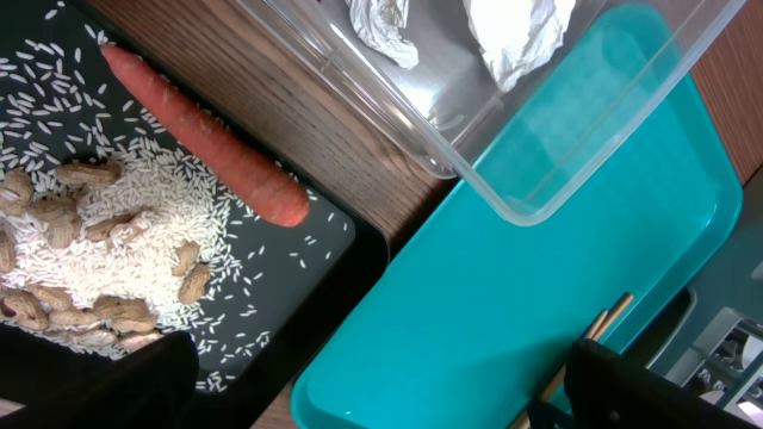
Vertical misalignment, gripper frame, to the teal tray seen at column 438, row 358: how much and which way?
=> down: 19.0 cm
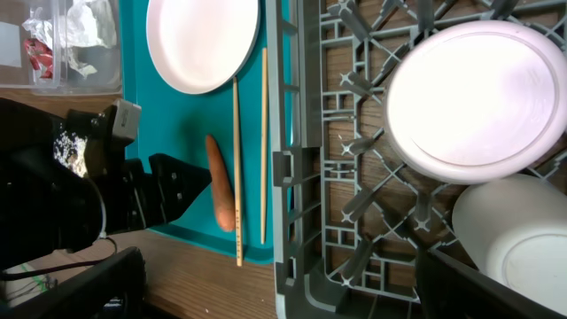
Vertical misalignment, gripper frame, to the plate seen at column 201, row 32: how much and which way?
=> up: 6.6 cm
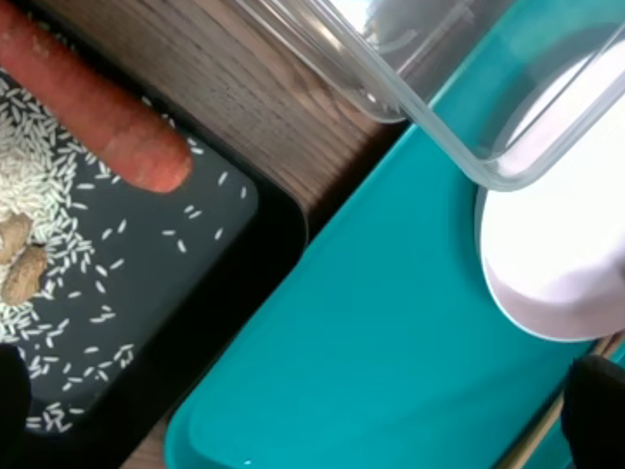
Vertical misalignment, gripper frame, to the teal tray seen at column 378, row 385: how much and which way?
=> down: 19.2 cm
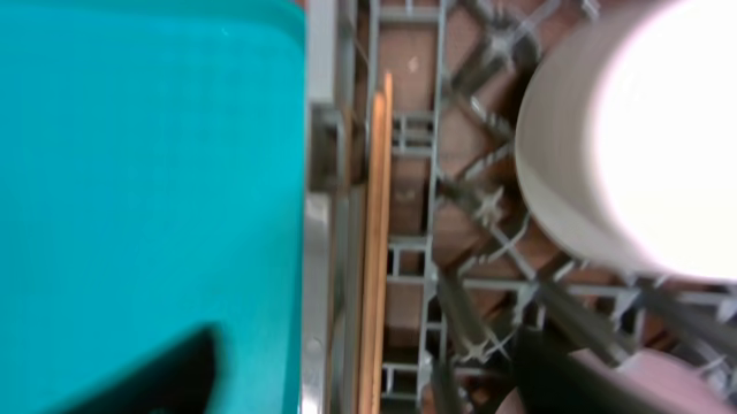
Vertical misalignment, gripper frame, to the teal tray seen at column 152, row 85: how much and which way?
=> up: 4.4 cm
